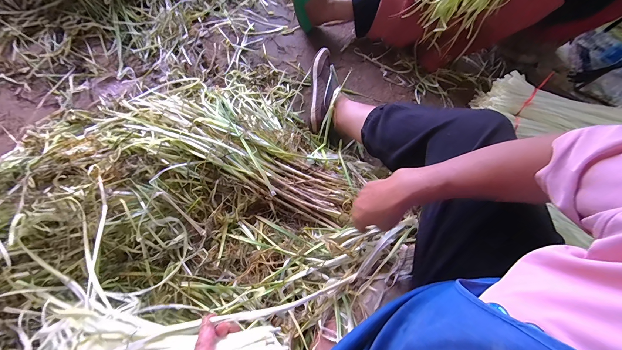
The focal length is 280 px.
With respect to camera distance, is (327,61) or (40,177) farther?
(327,61)

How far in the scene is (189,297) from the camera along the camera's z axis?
539 millimetres

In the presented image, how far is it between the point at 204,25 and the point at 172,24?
0.318 feet

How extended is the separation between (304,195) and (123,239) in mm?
381

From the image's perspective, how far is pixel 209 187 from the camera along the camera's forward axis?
2.001 ft

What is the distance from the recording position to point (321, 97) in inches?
29.98

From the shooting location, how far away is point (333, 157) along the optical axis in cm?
71.7

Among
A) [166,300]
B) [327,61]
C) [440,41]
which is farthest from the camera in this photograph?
[440,41]

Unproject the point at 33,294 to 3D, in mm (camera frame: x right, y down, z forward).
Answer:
(-556, 239, 553)

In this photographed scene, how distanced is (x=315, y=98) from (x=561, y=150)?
1.841ft

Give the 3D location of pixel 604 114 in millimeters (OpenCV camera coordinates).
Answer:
(652, -135, 614)

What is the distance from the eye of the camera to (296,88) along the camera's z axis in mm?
849

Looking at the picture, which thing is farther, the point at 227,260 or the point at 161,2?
the point at 161,2

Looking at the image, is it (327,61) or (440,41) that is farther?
(440,41)

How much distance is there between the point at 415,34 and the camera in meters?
0.87

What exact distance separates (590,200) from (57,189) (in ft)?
2.77

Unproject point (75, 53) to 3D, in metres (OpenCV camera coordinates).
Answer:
(-0.707, -0.364, 0.829)

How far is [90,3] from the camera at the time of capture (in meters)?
0.86

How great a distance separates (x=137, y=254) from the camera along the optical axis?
1.882 feet

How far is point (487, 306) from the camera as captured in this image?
22.5cm

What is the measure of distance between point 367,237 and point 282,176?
0.23 m

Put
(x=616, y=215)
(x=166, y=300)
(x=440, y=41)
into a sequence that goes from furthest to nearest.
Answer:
(x=440, y=41), (x=166, y=300), (x=616, y=215)

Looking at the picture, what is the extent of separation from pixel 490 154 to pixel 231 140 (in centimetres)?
49.3
